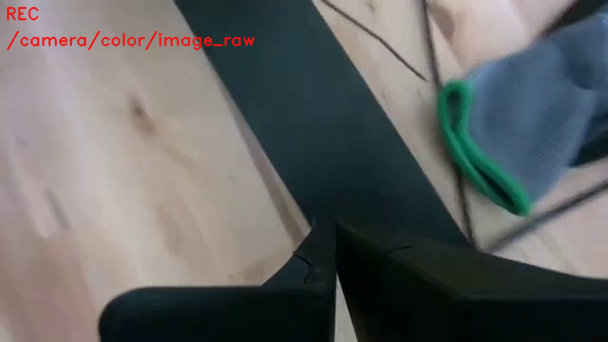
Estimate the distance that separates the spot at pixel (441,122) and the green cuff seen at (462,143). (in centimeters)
I get 1.6 cm.
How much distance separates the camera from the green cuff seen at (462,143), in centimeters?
16.0 cm, roughly.
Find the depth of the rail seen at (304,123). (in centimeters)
17.8 cm or so.
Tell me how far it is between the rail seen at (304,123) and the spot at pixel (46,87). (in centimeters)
~16.3 cm
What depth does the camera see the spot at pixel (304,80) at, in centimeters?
That's 18.1 cm.
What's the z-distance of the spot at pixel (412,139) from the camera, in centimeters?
Approximately 17.6 cm.
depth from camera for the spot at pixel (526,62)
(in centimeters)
The camera is 16.0 cm from the spot at pixel (526,62).
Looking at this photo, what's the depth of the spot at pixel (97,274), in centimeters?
It's roughly 17.9 cm from the lens.
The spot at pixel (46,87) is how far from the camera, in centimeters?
It's roughly 18.9 cm from the lens.
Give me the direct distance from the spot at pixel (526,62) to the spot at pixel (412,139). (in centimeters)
Straight line: 6.9 cm.
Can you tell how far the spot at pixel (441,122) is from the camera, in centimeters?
The depth is 15.9 cm.
